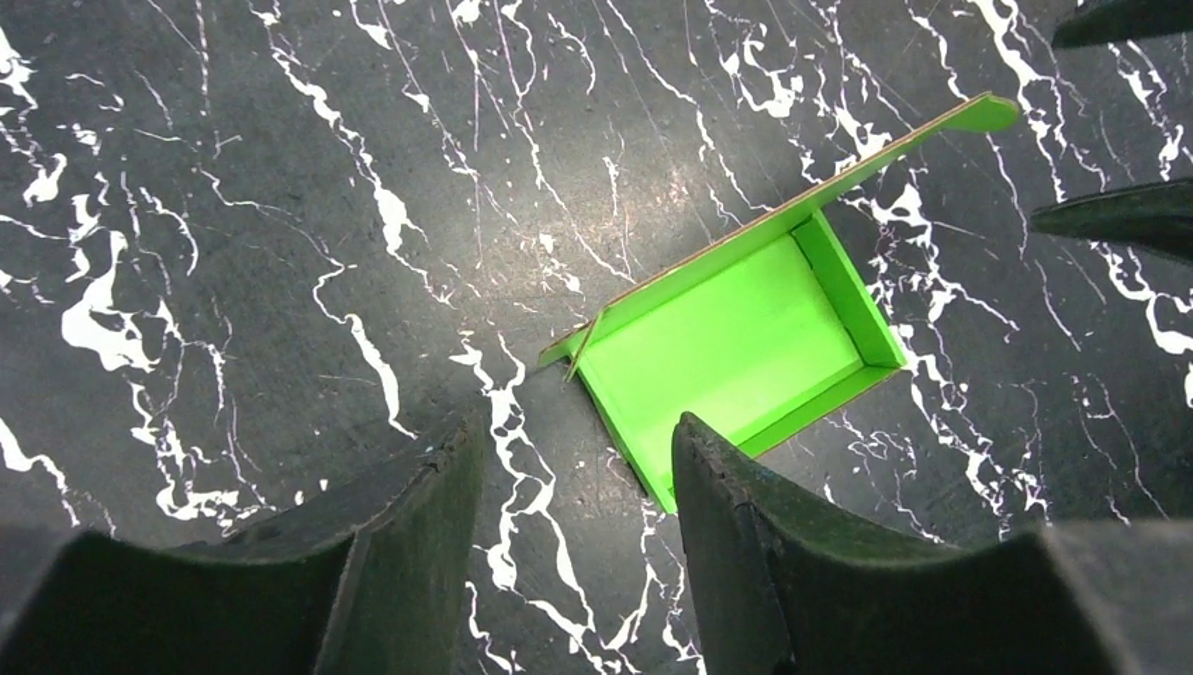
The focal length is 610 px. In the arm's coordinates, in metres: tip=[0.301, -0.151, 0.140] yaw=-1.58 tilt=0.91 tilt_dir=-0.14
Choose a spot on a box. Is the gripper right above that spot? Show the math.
Box: pixel (747, 338)
Going straight down, the gripper lands at: (533, 388)
Offset right in the picture ≈ 0.100 m
Offset up in the picture ≈ 0.023 m
Picture right, in the arm's axes = (cos(yaw), sin(yaw)) = (cos(-1.58), sin(-1.58)) = (-0.009, -1.000)
Picture up, in the arm's axes = (-sin(yaw), cos(yaw)) = (1.000, -0.009)
Move = offset right × picture right + offset up × picture up = 0.100 × (-0.009, -1.000) + 0.023 × (1.000, -0.009) = (0.022, -0.100) m
New position = tip + move = (0.301, -0.151) + (0.022, -0.100) = (0.323, -0.251) m
Length of the move = √(0.022² + (-0.100)²) = 0.102 m
Lined up (within 0.02 m)? 0.102 ≥ 0.02, so no
